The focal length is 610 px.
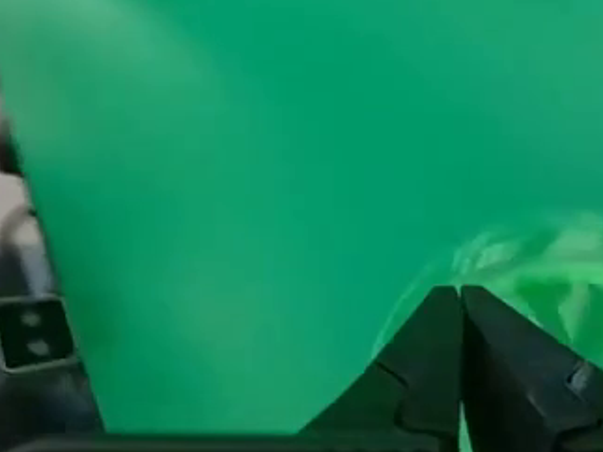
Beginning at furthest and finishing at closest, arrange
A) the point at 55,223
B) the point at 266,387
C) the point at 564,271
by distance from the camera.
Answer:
1. the point at 55,223
2. the point at 266,387
3. the point at 564,271

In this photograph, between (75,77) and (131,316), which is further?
(75,77)

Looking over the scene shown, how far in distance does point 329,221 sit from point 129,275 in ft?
0.465

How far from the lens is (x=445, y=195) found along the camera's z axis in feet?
0.786

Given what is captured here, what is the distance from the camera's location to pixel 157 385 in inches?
13.33

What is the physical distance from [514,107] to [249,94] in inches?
5.59

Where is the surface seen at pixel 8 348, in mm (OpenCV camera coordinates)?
(-154, 65, 352)

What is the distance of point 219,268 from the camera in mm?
318

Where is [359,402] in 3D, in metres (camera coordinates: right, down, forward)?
(0.006, 0.019, 0.065)

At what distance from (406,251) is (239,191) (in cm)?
10.1

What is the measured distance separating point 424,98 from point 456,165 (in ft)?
0.109

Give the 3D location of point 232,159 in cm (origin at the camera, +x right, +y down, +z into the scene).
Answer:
(-3.4, -3.4, 31.8)

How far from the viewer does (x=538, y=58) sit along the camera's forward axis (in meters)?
0.219

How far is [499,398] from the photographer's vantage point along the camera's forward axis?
0.247 feet

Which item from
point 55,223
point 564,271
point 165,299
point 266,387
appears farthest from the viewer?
point 55,223

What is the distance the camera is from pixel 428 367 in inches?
2.83

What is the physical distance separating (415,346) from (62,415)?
34.8 centimetres

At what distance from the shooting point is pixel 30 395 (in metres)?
0.366

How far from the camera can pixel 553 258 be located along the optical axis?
0.209m

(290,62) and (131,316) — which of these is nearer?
(290,62)

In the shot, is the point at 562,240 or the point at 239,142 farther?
the point at 239,142

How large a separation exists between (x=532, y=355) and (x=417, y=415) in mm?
21

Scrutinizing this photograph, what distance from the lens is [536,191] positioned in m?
0.215
